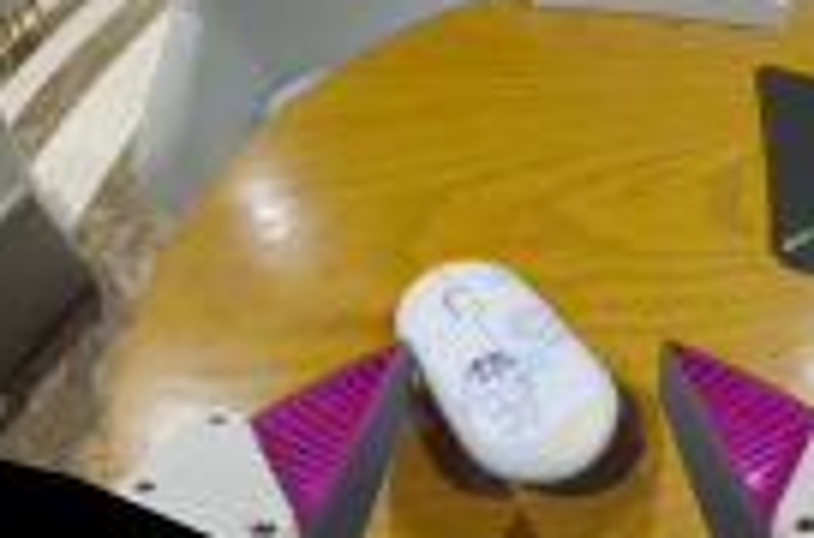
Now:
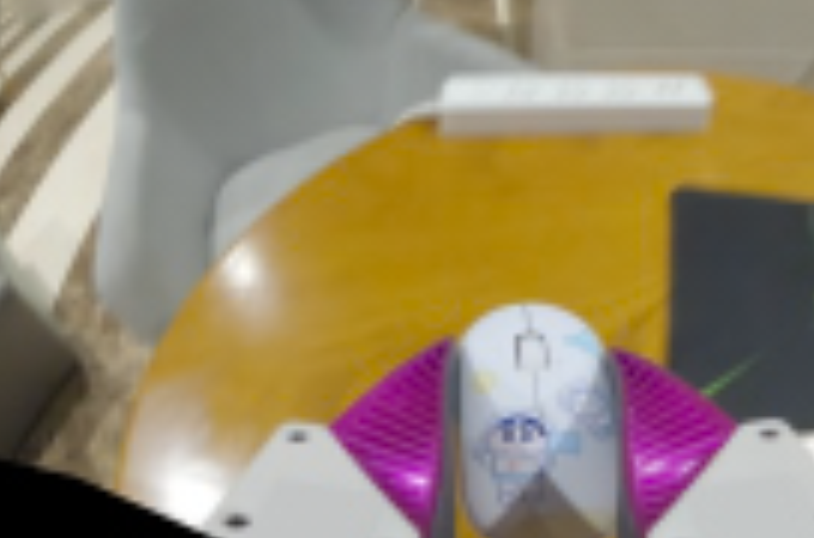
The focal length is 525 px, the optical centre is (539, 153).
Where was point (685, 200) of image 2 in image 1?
[771, 75]
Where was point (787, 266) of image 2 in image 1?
out of view
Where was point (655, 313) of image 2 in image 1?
[752, 161]
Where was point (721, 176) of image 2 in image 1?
[800, 65]
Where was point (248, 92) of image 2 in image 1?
[308, 5]
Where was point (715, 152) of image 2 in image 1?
[793, 47]
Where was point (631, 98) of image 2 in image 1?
out of view
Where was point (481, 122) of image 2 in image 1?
out of view
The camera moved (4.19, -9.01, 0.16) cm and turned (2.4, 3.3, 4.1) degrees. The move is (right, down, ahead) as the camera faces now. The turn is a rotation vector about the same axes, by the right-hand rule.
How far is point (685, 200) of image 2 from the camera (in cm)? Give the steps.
Match in image 1: (771, 75)
Lens distortion: too large to triangulate
Depth ≈ 38.4 cm
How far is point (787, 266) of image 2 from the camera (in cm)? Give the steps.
Match in image 1: out of view, so can't triangulate
Depth ≈ 33.5 cm
